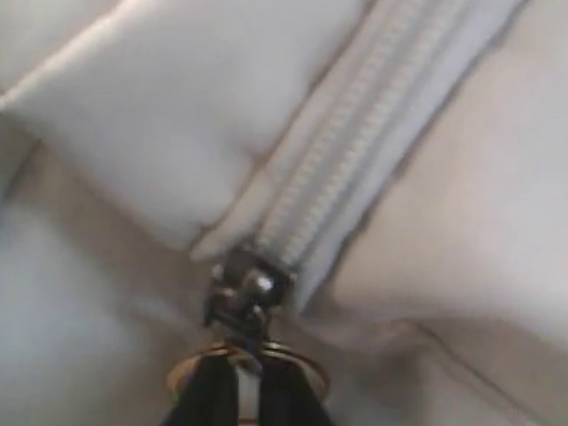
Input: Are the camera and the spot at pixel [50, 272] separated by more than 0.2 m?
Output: No.
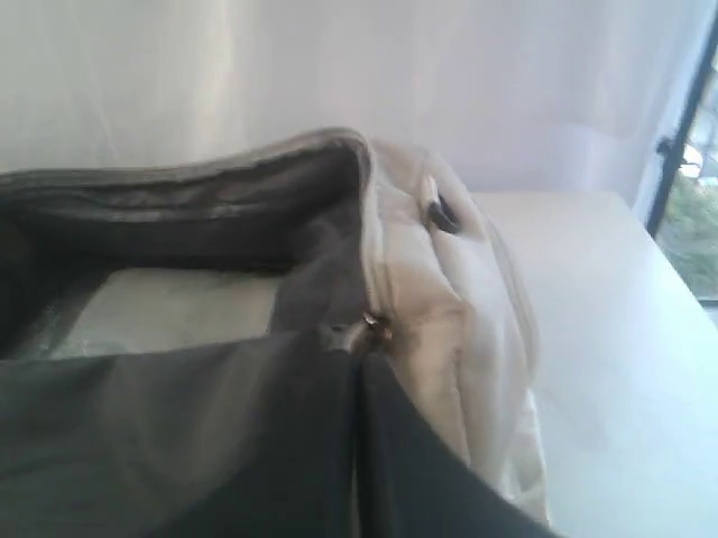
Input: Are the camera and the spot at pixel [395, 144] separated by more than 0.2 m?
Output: Yes.
